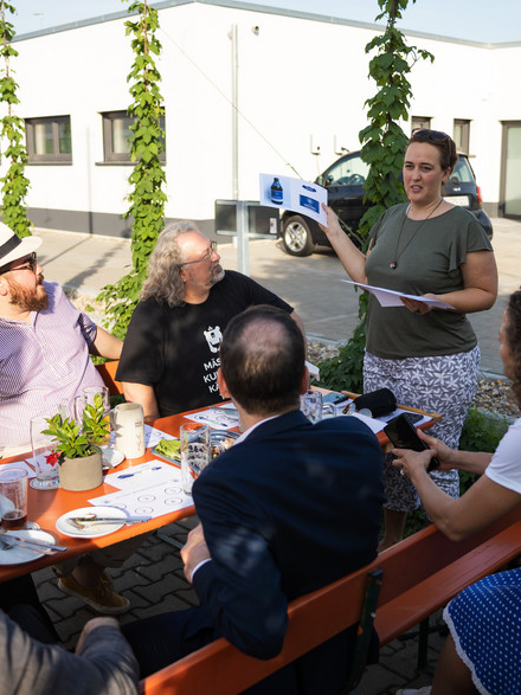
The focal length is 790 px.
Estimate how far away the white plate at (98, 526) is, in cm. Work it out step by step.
Endpoints: (57, 530), (149, 517)
Real span: about 28.1 cm
Span in pixels = sqrt((149 - 57)^2 + (530 - 517)^2) = 93 px
Depth = focal length * real span / span in pixels = 790 * 28.1 / 93 = 238.7 cm
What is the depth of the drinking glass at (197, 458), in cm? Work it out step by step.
Endpoints: (191, 422), (191, 492)
Real span: about 24.3 cm
Span in pixels = 492 - 422 = 70 px
Depth = focal length * real span / span in pixels = 790 * 24.3 / 70 = 274.2 cm
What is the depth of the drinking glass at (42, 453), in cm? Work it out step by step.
Endpoints: (44, 417), (44, 490)
Real span: about 25.8 cm
Span in pixels = 490 - 417 = 73 px
Depth = focal length * real span / span in pixels = 790 * 25.8 / 73 = 279.2 cm
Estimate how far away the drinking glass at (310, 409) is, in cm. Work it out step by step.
Endpoints: (311, 390), (311, 422)
Real span: about 13.0 cm
Span in pixels = 422 - 390 = 32 px
Depth = focal length * real span / span in pixels = 790 * 13.0 / 32 = 320.9 cm
